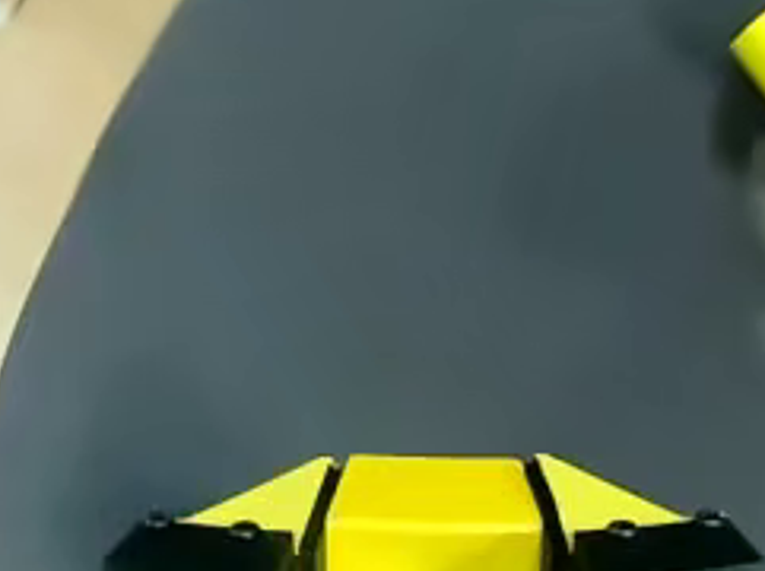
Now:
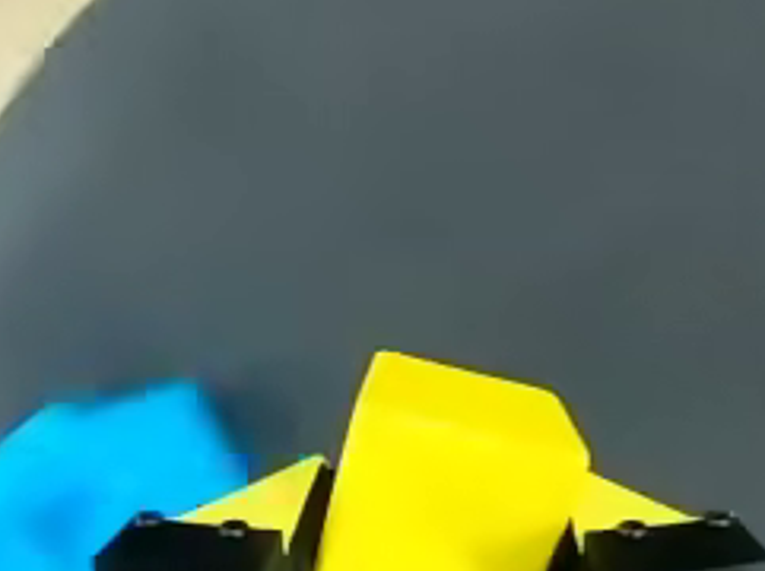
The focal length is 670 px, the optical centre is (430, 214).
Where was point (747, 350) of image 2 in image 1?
[736, 409]
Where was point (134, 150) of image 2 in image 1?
[156, 371]
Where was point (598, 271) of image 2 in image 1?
[594, 384]
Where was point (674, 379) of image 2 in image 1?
[681, 448]
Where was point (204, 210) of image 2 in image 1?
[239, 412]
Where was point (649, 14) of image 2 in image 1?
[582, 149]
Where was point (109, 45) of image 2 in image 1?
[96, 280]
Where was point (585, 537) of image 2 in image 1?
on the gripper
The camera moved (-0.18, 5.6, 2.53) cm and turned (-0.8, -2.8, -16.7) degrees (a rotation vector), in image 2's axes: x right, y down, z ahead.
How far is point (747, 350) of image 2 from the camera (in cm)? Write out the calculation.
In image 1: (736, 409)
Lens distortion: too large to triangulate
Estimated depth: about 18.8 cm
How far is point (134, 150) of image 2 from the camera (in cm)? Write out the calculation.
In image 1: (156, 371)
Lens distortion: too large to triangulate
Estimated depth: about 25.2 cm
